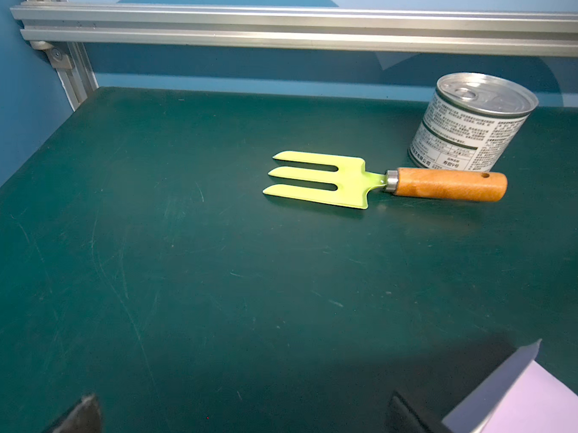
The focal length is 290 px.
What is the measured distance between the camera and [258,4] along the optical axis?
368mm

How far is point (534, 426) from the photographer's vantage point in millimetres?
160

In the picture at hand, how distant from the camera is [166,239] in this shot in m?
0.21

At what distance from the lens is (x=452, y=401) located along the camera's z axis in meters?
0.16

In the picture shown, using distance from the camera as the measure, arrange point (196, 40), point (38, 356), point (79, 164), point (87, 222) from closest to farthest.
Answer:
point (38, 356) → point (87, 222) → point (79, 164) → point (196, 40)

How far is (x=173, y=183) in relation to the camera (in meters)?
0.26

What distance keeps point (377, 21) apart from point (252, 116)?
16.8cm

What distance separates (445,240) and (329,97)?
23.7 centimetres

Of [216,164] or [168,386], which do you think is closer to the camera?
[168,386]

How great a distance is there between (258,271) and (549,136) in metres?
0.37

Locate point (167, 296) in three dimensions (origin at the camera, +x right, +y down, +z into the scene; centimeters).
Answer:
(-8.3, 5.2, 18.3)

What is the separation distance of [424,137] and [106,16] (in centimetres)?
35.5

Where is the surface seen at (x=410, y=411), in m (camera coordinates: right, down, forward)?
(0.033, 0.051, 0.084)

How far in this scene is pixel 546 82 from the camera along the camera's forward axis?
1.416ft

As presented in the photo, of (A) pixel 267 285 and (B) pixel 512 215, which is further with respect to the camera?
(B) pixel 512 215

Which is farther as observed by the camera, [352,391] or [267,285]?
[267,285]

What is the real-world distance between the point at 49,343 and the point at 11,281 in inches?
2.51

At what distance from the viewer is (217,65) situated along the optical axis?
1.280 ft

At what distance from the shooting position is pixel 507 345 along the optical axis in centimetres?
19.3

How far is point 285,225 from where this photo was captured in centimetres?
23.9

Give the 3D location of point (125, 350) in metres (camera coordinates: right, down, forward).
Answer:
(-0.099, 0.076, 0.157)

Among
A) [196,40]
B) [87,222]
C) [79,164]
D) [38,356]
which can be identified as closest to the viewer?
[38,356]

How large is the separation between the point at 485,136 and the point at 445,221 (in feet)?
0.24
